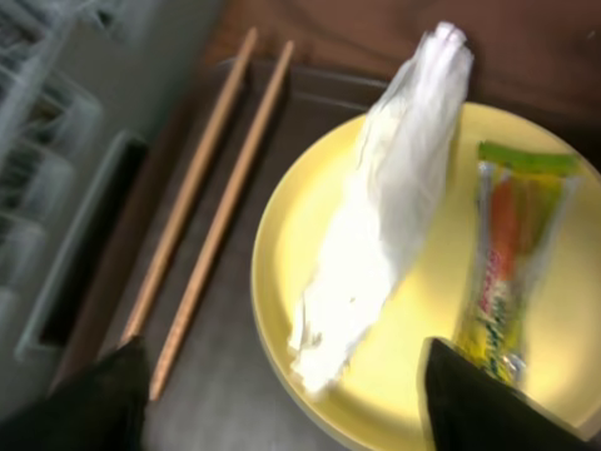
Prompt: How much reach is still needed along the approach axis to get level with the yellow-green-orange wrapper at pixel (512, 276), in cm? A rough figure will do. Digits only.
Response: 10

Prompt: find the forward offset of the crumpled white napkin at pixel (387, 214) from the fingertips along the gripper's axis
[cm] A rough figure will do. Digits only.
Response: 13

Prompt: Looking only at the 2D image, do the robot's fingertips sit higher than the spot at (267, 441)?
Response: yes

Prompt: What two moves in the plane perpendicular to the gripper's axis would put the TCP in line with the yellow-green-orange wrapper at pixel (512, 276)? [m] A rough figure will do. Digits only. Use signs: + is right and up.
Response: (0.11, -0.03)

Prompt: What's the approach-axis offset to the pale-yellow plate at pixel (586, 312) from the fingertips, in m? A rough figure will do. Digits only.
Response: 0.08

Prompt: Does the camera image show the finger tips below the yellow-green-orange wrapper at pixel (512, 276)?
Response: yes

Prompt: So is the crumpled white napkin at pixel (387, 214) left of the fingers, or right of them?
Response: right

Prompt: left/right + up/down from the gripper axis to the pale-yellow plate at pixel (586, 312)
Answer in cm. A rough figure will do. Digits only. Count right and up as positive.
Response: (14, -5)

